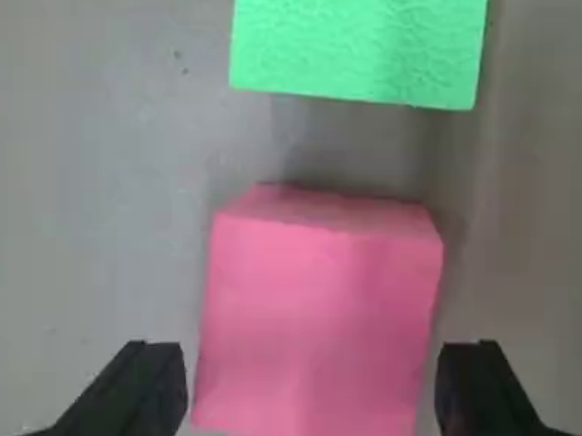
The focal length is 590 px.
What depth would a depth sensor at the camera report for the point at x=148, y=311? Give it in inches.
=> 9 inches
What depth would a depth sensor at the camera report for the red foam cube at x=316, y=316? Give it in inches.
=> 6 inches
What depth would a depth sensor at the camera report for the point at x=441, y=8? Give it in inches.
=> 5 inches
